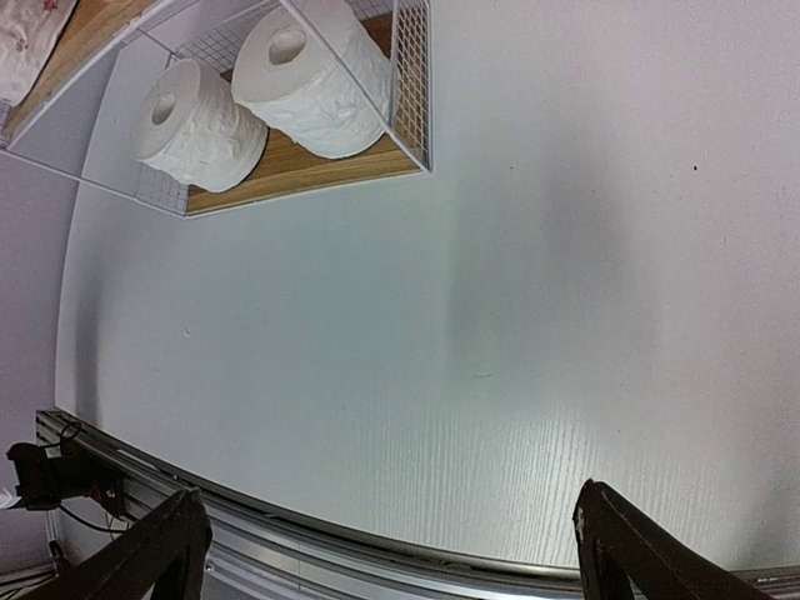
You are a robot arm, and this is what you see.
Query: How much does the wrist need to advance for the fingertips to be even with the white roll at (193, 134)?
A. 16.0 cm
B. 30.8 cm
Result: B
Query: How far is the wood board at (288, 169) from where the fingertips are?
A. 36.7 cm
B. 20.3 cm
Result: A
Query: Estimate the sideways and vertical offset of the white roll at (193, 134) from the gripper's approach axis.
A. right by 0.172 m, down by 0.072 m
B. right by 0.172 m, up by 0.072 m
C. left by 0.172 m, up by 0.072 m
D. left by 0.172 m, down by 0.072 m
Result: C
